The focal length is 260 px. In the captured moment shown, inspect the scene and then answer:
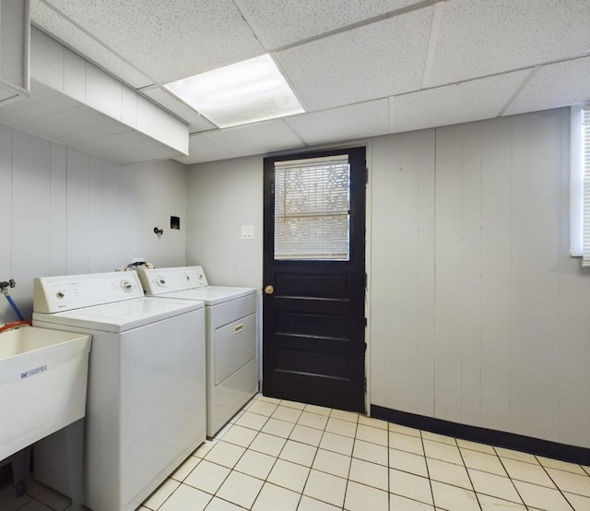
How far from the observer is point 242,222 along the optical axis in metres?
2.57

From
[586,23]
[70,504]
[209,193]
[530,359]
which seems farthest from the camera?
[209,193]

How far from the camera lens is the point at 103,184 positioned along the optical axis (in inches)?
77.6

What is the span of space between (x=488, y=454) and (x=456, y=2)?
8.08 ft

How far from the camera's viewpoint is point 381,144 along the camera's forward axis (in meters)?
2.10

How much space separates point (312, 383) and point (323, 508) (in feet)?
3.20

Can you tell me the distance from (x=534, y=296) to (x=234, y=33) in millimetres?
2295

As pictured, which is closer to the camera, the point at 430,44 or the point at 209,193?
the point at 430,44

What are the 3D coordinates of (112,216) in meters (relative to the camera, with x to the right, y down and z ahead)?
(-1.42, -0.31, 2.04)

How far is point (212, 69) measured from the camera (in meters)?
1.35

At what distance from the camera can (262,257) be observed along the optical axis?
2.48 m

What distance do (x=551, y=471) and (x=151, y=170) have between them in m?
3.62

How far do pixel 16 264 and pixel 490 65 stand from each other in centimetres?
274

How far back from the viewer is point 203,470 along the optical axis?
156cm

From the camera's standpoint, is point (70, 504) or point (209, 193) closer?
point (70, 504)

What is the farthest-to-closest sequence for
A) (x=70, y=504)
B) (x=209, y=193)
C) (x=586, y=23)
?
(x=209, y=193)
(x=70, y=504)
(x=586, y=23)

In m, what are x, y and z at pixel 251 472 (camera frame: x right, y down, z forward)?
(-0.26, 1.27, 1.54)

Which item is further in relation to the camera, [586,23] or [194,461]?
[194,461]

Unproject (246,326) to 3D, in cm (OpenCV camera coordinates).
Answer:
(-42, 62, 229)

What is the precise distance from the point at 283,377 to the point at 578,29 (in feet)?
8.92

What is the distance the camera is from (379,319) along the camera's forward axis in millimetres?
2102

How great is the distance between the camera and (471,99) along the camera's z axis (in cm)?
158

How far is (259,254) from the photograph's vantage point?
2494 millimetres
